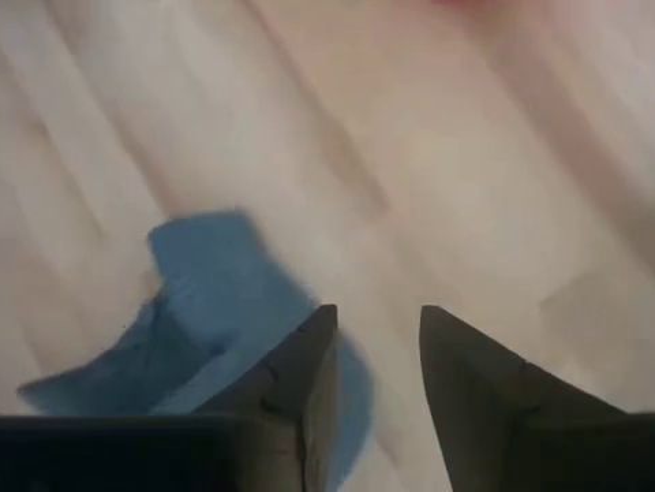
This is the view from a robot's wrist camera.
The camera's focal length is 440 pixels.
| the loose grey hat @ (214,321) lateral side relative to the gripper | left |
| remaining stroke from fingertips to the loose grey hat @ (214,321) | 12.1 cm |
